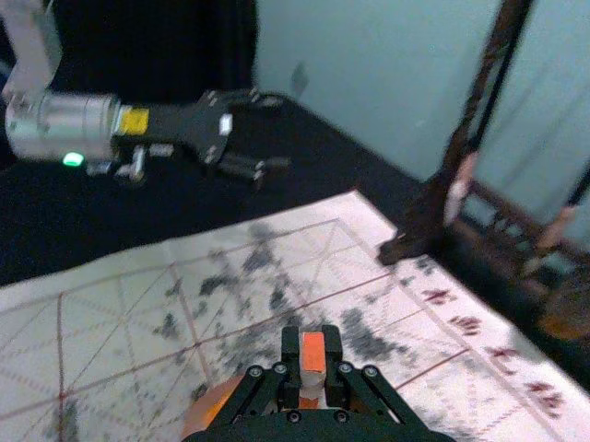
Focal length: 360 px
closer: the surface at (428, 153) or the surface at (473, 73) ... surface at (473, 73)
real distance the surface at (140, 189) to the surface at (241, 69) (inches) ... 20.5
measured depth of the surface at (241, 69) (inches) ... 34.3
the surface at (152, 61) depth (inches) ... 32.0
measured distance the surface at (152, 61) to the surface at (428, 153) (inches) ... 25.6
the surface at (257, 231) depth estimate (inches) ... 16.2
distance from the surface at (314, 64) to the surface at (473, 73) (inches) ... 13.3
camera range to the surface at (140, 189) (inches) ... 18.4
